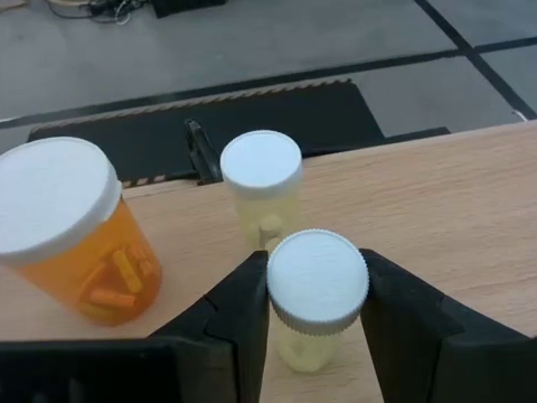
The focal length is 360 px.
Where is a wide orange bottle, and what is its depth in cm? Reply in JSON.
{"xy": [41, 217], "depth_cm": 10.4}
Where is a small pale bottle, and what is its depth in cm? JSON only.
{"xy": [317, 272], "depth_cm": 9.1}
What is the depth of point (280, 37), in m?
2.058
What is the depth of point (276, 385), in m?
0.129
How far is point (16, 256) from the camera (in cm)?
10.0
